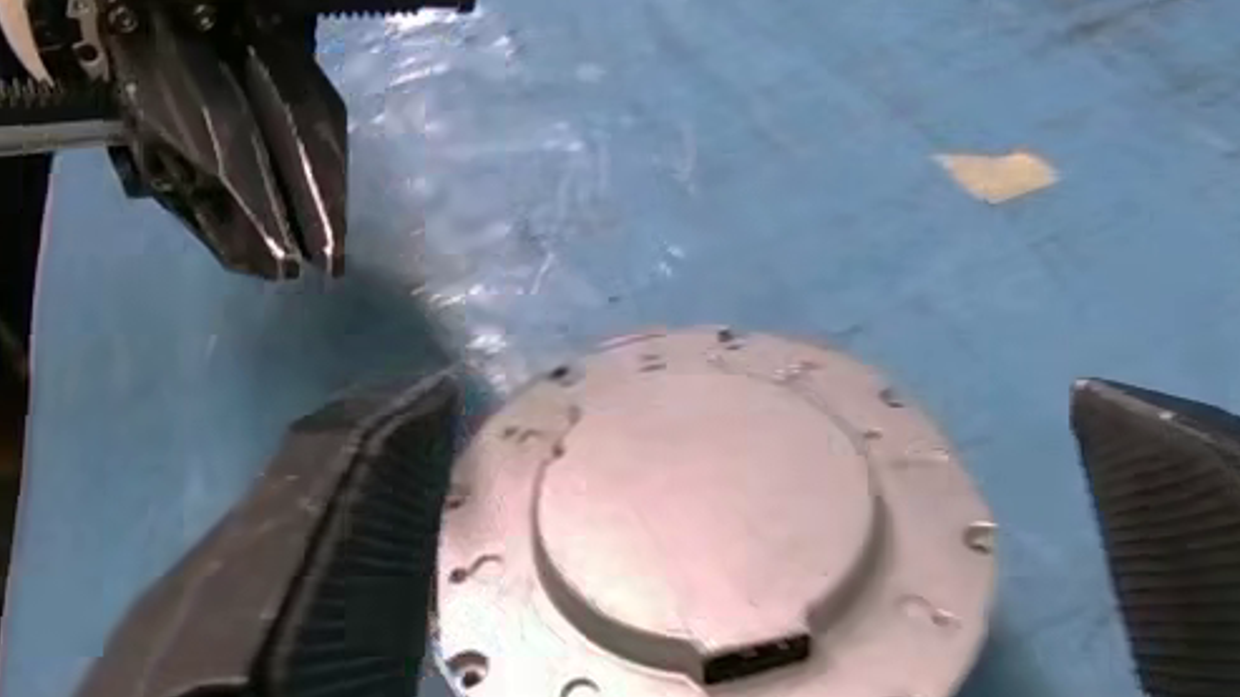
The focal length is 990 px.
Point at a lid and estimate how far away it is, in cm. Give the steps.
Location: (710, 507)
Opposite edges: (455, 696), (950, 448)
Apparent span = sqrt((950 - 455)^2 + (696 - 448)^2) = 554 px
Actual span ≈ 9.1 cm
Distance = focal length * actual span / apparent span = 990 * 9.1 / 554 = 16.3 cm
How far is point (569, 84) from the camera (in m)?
0.356
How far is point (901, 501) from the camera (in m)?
0.164
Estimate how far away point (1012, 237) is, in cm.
26.1
